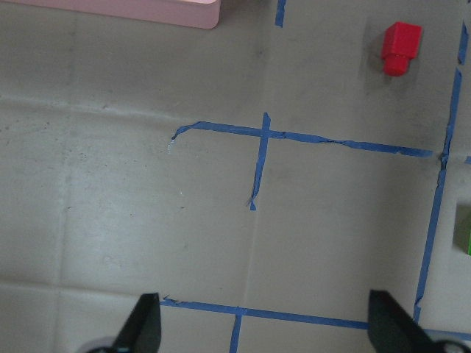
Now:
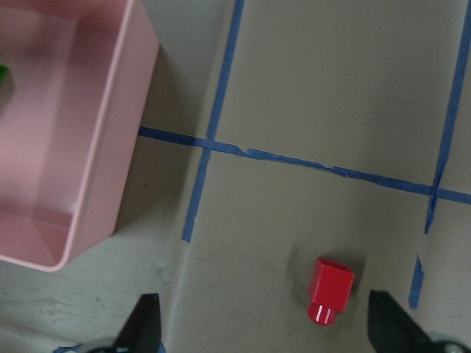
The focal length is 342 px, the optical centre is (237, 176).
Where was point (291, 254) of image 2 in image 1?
[365, 29]
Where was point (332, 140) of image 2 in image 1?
out of view
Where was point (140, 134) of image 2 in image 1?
out of view
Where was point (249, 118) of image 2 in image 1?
out of view
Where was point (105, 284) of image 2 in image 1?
[215, 70]
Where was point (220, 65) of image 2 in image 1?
out of view
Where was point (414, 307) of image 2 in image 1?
[462, 62]
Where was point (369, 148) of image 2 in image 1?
out of view
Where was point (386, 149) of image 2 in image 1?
out of view
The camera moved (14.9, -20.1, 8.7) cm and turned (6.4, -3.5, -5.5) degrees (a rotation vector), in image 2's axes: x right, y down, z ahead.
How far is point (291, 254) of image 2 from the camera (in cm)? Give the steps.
Same point in image 1: (365, 29)
Lens distortion: small
Corrected for the turn = (365, 29) rotated by (-6.4, 3.5, 5.5) degrees = (396, 83)
Parallax in y = 83 - 254 = -171 px
Pixels from centre = 83 - 176 = -93 px
Depth = (focal length * move down - pixels from centre * move ahead) / parallax = (342 * (-20.1) - (-93) * 8.7) / (-171) = (-6874.2 - (-809.1)) / (-171) = -6065.1 / (-171) = 35.5 cm
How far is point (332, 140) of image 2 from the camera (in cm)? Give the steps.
Same point in image 1: out of view, so can't triangulate
Depth ~ 35.0 cm
